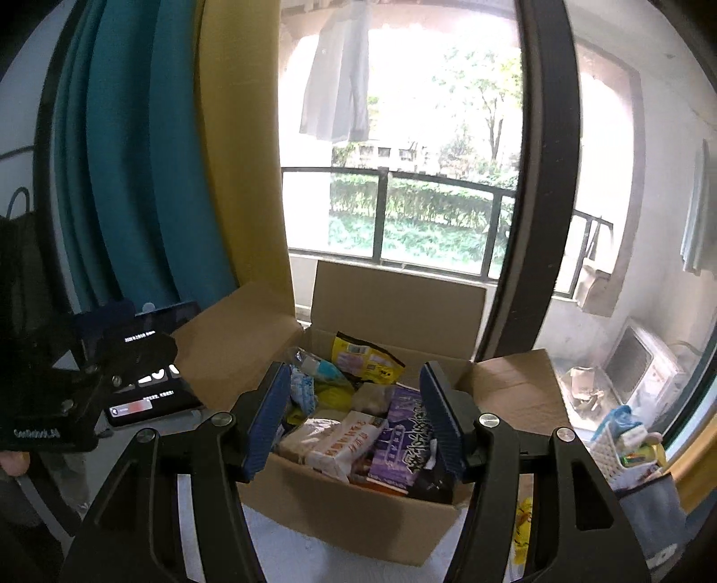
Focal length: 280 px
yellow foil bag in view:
yep
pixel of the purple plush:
no purple plush in view
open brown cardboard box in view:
yep
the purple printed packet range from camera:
311 mm
